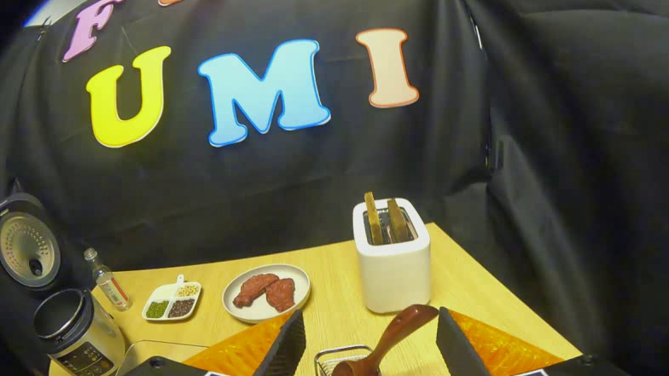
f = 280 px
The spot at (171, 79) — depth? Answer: about 63.9 centimeters
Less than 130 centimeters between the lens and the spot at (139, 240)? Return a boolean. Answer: true
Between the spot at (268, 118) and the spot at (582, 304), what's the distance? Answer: about 111.6 centimeters
